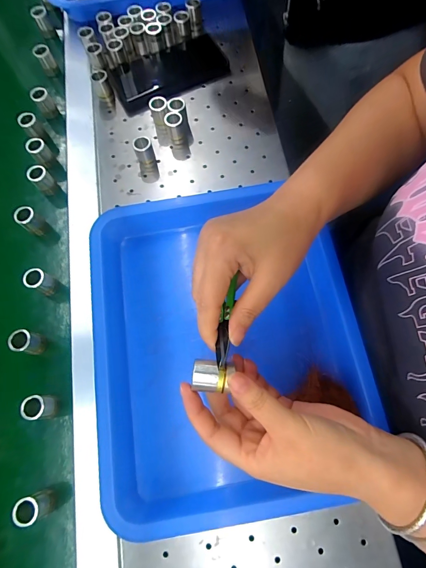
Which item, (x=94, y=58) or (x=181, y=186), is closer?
(x=181, y=186)

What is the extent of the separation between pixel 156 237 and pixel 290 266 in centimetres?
20.3

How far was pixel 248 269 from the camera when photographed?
21.4 centimetres

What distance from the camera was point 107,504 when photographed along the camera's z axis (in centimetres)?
25.8

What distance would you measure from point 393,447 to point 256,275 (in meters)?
0.153

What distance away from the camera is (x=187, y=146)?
44.1 cm

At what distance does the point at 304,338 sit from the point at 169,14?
49.8 centimetres

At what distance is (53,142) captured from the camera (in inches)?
18.38

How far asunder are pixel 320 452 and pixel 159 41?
558 millimetres

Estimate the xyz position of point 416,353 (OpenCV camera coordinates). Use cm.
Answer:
(14.7, 5.1, 21.2)

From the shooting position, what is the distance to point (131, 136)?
44.0cm

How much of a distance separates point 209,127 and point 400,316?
0.348m

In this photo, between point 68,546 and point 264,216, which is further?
point 68,546

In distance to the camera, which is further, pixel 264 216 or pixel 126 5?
pixel 126 5

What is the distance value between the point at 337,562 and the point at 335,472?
5.91 inches

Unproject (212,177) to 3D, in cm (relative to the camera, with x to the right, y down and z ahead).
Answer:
(0.0, -13.5, 40.6)

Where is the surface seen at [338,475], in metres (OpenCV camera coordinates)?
(0.078, 0.119, 0.179)

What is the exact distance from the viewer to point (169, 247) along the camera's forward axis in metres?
0.370

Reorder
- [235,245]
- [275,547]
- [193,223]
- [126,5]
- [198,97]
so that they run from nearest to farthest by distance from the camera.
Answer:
[235,245] → [275,547] → [193,223] → [198,97] → [126,5]

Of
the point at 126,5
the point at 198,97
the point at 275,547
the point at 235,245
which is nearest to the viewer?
the point at 235,245

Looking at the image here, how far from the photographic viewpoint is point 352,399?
0.898 feet

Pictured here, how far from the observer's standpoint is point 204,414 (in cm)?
21.4

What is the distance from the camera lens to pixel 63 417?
0.317 metres
